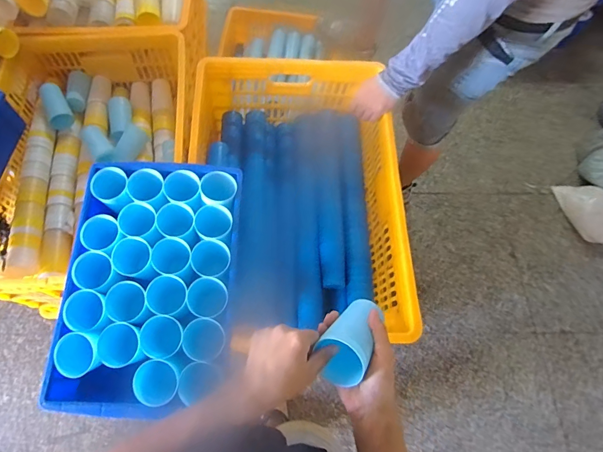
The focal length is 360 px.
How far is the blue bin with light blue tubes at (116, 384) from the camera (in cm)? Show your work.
Edges: (174, 163), (116, 418)
Physical span ≈ 45.6 cm
Span in the image = √((174 − 116)² + (418 − 163)²) = 262 px
Distance from the camera = focal length × physical span / span in the image = 360 × 45.6 / 262 = 62.7 cm
